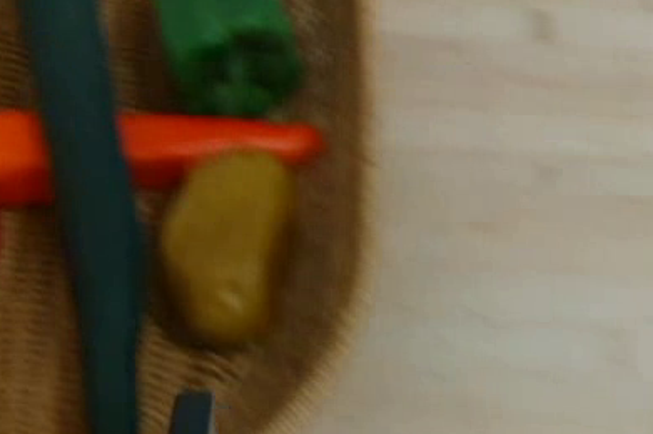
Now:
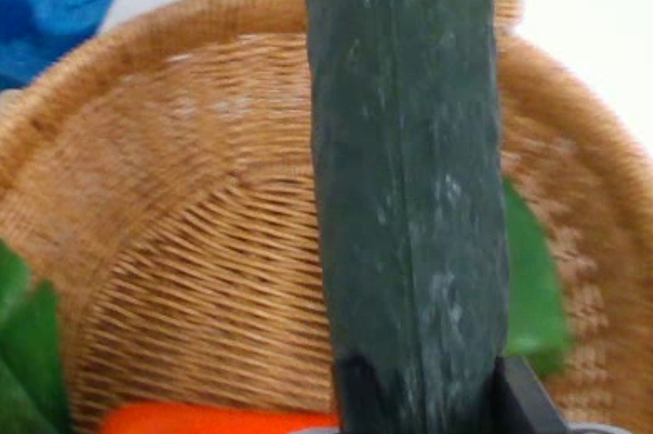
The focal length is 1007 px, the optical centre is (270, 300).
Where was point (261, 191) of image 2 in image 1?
hidden
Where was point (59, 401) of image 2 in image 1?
out of view
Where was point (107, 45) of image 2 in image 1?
out of view
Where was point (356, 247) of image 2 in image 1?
out of view
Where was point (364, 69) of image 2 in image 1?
out of view
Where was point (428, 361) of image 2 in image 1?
out of view
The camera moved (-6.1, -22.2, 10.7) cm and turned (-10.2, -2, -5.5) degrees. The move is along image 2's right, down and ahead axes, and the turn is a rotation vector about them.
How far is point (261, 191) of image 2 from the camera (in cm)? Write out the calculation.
Same point in image 1: hidden, so can't triangulate
Estimated depth: about 40.8 cm
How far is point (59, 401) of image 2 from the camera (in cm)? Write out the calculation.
Same point in image 1: out of view, so can't triangulate
Estimated depth: about 36.9 cm
